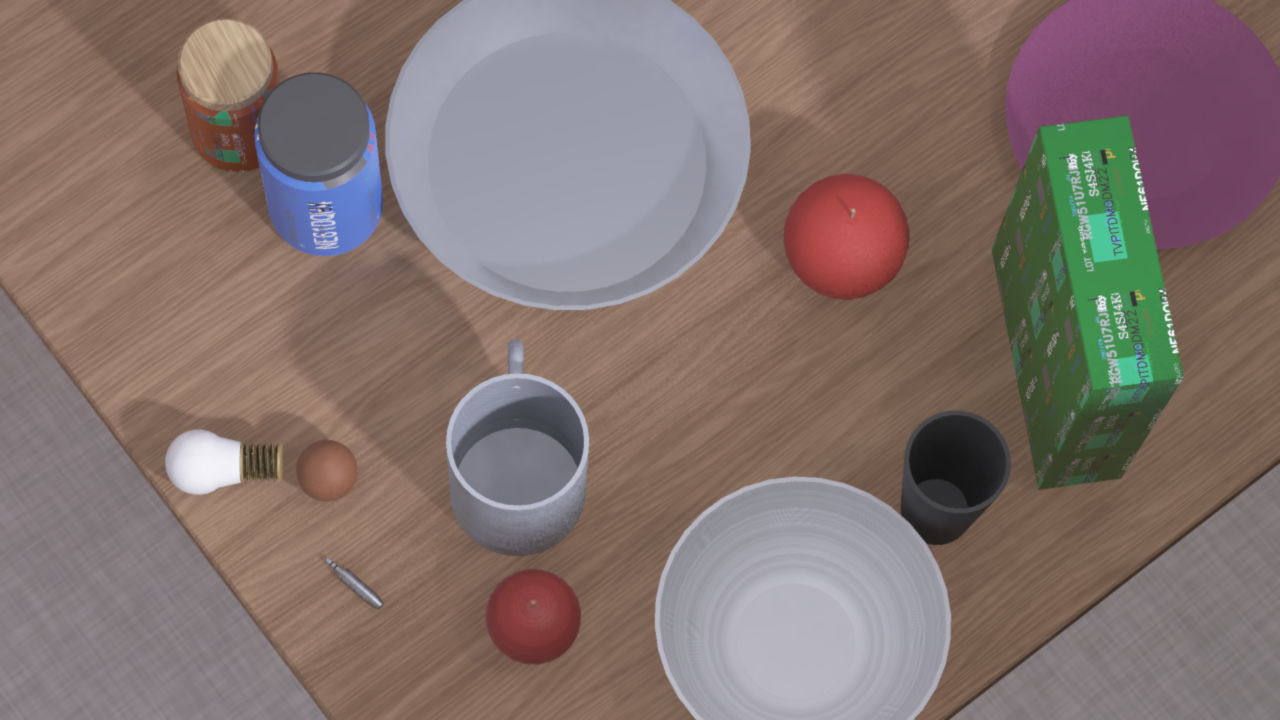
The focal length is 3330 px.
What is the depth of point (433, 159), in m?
2.218
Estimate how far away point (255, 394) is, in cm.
216.7
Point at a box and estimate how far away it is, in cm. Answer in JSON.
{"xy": [1085, 303], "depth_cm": 197.5}
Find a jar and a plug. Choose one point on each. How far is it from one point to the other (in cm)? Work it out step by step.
Jar: pixel (319, 164), depth ≈ 206.3 cm
Plug: pixel (357, 585), depth ≈ 212.0 cm
Difference in the image plane ≈ 26.6 cm
Depth difference = 212.0 - 206.3 = 5.7 cm
Distance = √(difference in the image plane² + depth difference²) = √(26.6² + 5.7²) = 27.2 cm
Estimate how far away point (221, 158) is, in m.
2.188
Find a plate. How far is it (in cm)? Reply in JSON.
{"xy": [1170, 98], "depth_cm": 225.0}
